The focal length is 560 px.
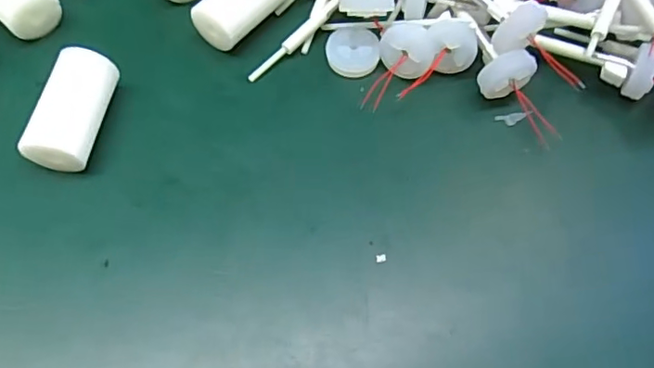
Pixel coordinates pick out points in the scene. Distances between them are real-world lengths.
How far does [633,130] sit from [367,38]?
10.8cm

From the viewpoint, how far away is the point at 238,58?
0.728ft

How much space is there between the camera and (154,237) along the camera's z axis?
184mm

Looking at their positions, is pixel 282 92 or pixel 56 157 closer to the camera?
pixel 56 157

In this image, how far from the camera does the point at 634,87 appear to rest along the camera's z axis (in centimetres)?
21.0

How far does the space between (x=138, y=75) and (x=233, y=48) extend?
37mm

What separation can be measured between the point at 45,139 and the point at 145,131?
0.033 metres

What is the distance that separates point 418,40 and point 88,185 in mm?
129

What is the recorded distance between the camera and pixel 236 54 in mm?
222

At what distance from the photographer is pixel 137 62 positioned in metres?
0.216

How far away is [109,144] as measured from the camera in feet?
0.653

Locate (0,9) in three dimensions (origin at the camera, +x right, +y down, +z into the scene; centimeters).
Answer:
(-12.2, -6.5, 21.0)

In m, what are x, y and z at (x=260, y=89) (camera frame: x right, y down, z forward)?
(-0.026, -0.036, 0.215)

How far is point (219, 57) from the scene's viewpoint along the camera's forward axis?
22.1 centimetres

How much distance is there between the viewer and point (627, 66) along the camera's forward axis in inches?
8.25

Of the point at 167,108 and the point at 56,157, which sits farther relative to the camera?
the point at 167,108

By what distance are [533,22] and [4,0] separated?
19.6 centimetres

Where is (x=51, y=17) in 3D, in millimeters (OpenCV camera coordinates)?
(-107, -65, 219)

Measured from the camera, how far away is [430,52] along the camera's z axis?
0.688 ft

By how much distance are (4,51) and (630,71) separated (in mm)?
238

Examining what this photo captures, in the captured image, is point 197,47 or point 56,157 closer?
point 56,157
